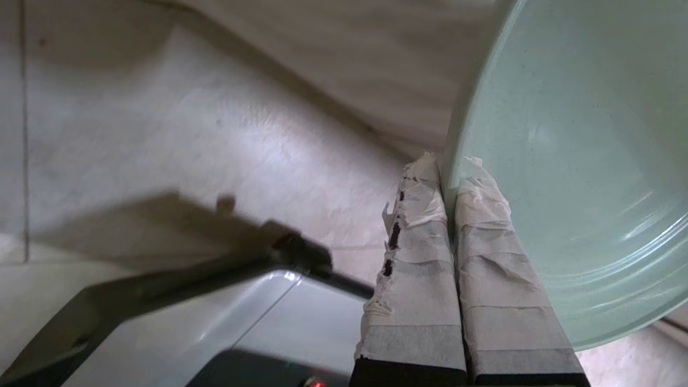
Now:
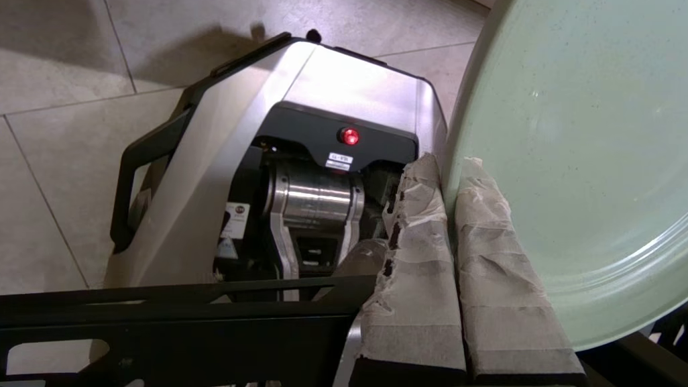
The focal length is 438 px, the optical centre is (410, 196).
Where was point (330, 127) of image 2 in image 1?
[292, 381]
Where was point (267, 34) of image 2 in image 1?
[237, 209]
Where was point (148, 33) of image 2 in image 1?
[75, 189]
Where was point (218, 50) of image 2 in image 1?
[166, 219]
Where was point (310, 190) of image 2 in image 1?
out of view
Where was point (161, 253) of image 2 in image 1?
out of view
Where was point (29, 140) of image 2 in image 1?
out of view
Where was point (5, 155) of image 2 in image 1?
out of view
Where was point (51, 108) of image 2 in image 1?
out of view
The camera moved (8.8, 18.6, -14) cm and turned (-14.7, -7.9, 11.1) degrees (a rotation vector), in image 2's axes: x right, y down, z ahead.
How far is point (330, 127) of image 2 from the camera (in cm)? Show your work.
Same point in image 1: (292, 381)
Lens distortion: small
Without the rotation = (292, 381) rotated by (14.7, 7.9, -11.1) degrees = (385, 269)
Disparity in y = 269 − 127 = 142 px
Pixels from centre = 269 − 196 = 73 px
Depth = (focal length × move down − pixels from centre × move ahead) ÷ disparity = (438 × 18.6 − 73 × (-14)) ÷ 142 = (8146.8 − (-1022)) ÷ 142 = 9168.8 ÷ 142 = 64.6 cm
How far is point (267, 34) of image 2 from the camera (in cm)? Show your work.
Same point in image 1: (237, 209)
Lens distortion: small
Without the rotation = (237, 209) rotated by (14.7, 7.9, -11.1) degrees = (296, 124)
Disparity in y = 124 − 34 = 90 px
Pixels from centre = 124 − 196 = -72 px
Depth = (focal length × move down − pixels from centre × move ahead) ÷ disparity = (438 × 18.6 − (-72) × (-14)) ÷ 90 = (8146.8 − 1008) ÷ 90 = 7138.8 ÷ 90 = 79.3 cm
